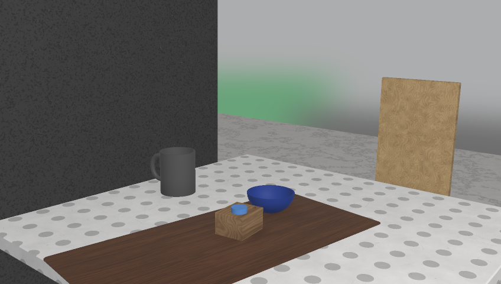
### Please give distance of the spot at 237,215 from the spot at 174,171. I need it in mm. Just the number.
267

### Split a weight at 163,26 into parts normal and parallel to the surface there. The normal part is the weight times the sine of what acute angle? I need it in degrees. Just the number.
0

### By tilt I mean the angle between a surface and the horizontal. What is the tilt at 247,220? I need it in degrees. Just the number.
90

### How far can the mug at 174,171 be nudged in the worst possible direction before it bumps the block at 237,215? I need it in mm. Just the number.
195

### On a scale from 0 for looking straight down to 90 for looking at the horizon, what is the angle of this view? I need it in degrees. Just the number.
78

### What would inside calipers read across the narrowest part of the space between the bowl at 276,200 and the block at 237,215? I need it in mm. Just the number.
47

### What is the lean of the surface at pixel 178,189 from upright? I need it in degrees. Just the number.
0

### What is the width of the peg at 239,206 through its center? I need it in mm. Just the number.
29

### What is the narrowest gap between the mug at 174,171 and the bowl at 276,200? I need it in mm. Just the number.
148

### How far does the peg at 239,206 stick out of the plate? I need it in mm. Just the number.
9

